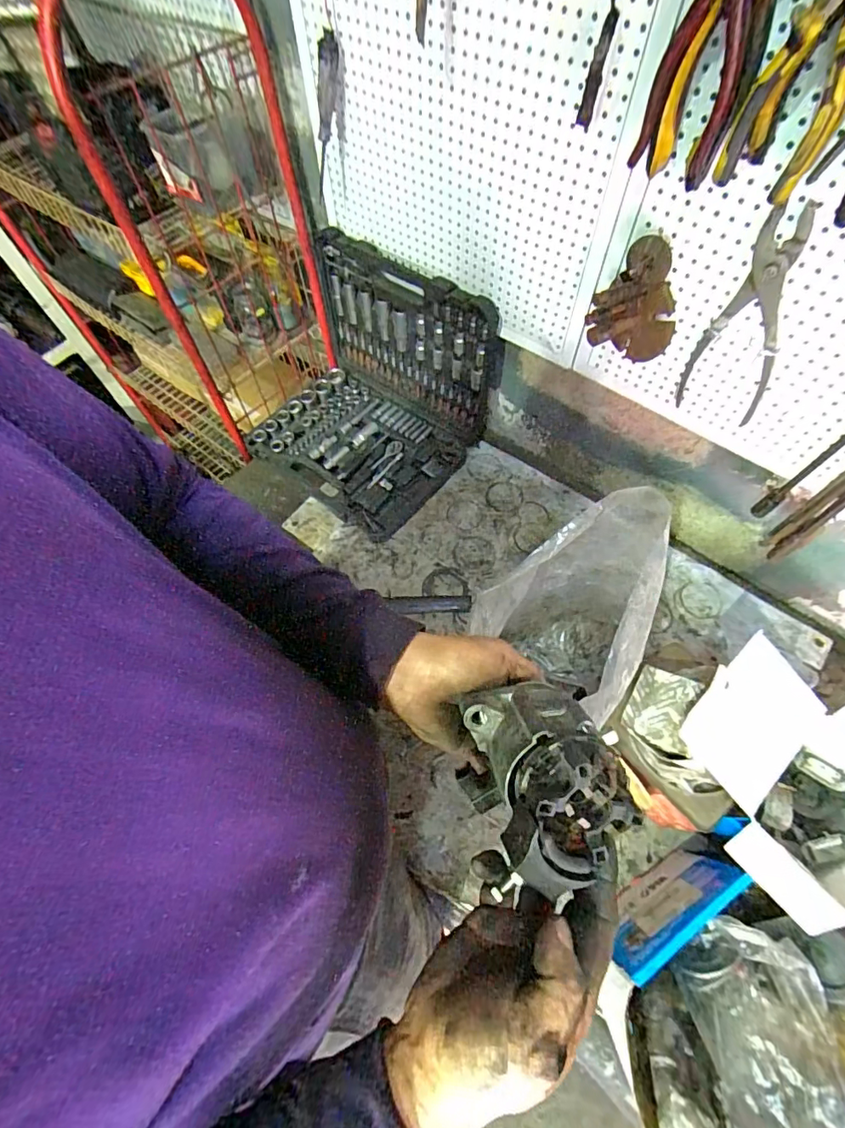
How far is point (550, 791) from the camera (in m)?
0.274
